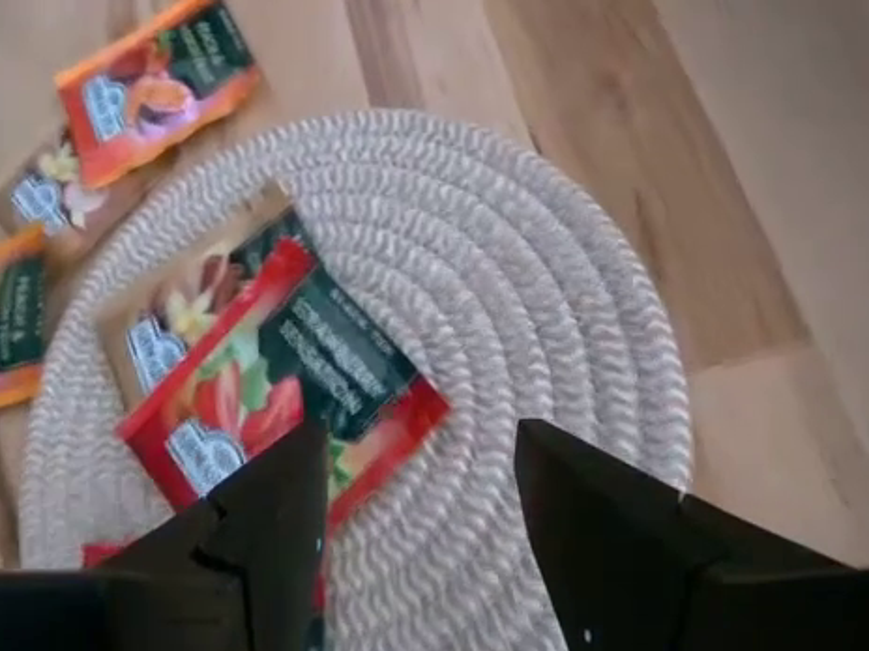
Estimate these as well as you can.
(1) After a quarter turn to the left, which edge would the paler beige sachet at (199, 296) be closer to, the top or bottom?
A. top
B. bottom
Solution: B.
(2) Scanning the gripper left-to-right across the camera view, does it line up with the paler beige sachet at (199, 296) before or after crossing where it is now?
A. after
B. before
Solution: B.
